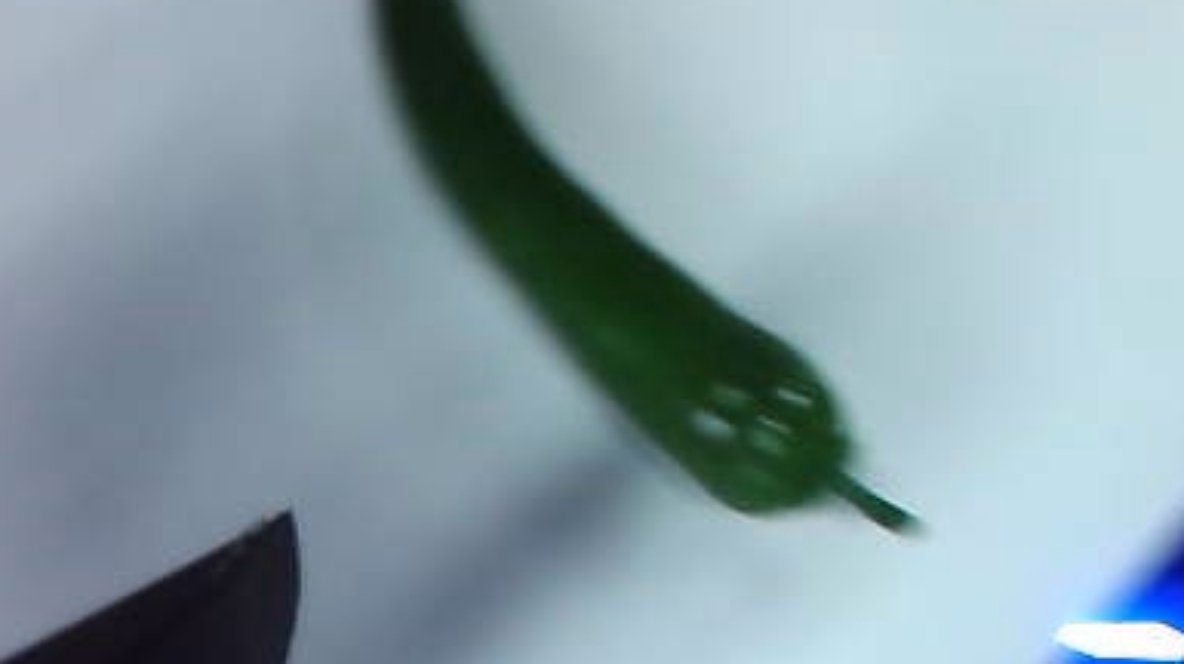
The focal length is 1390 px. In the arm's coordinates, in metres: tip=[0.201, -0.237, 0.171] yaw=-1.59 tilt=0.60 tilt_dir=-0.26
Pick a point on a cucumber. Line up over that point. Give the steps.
Cucumber: pixel (588, 247)
Where the gripper would land: (660, 576)
Offset right in the picture ≈ -0.016 m
Offset up in the picture ≈ 0.057 m
Picture right, in the arm's axes = (cos(yaw), sin(yaw)) = (cos(-1.59), sin(-1.59)) = (-0.019, -1.000)
Picture up, in the arm's axes = (-sin(yaw), cos(yaw)) = (1.000, -0.019)
Move = offset right × picture right + offset up × picture up = -0.016 × (-0.019, -1.000) + 0.057 × (1.000, -0.019) = (0.057, 0.015) m
New position = tip + move = (0.201, -0.237) + (0.057, 0.015) = (0.258, -0.222) m
Length of the move = √(0.057² + 0.015²) = 0.059 m
Already lined up (within 0.02 m)? 0.059 ≥ 0.02, so no
